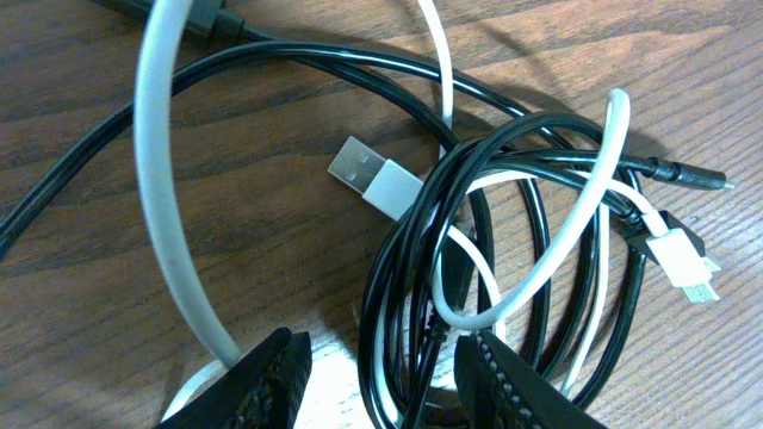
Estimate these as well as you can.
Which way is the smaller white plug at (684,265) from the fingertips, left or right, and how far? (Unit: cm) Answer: 10.0 centimetres right
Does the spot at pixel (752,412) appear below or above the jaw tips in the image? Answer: below
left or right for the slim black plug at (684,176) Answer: right
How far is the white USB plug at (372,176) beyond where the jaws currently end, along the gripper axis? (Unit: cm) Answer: 3.4 centimetres
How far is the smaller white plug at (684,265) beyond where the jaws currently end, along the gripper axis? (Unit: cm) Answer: 3.6 centimetres
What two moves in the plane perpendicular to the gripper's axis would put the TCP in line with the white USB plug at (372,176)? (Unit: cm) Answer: 0.3 centimetres left, then 3.3 centimetres up
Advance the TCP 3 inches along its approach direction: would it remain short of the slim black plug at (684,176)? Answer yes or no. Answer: no
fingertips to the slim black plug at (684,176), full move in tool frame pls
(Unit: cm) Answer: 10.1 centimetres right, then 2.7 centimetres up, then 5.0 centimetres forward
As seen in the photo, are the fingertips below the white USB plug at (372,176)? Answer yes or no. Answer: yes
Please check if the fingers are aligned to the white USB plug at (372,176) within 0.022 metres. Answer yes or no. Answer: no
